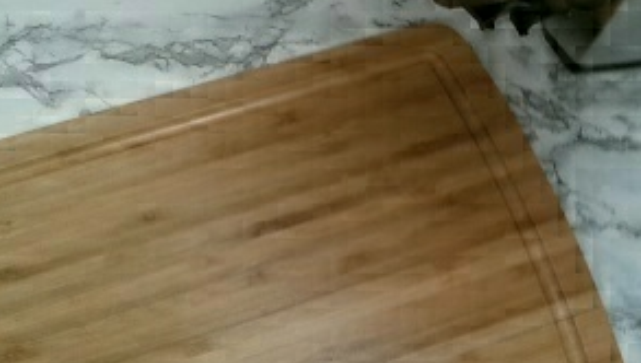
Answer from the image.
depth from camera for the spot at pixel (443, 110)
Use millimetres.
It's 347 millimetres away.
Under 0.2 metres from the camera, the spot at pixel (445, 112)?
No
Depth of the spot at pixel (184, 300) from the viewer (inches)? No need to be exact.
Approximately 13 inches.
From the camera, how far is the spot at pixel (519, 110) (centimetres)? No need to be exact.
I'd say 36 centimetres.
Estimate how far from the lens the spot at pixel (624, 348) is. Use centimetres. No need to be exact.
33 centimetres, roughly.
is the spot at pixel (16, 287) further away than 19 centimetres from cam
Yes
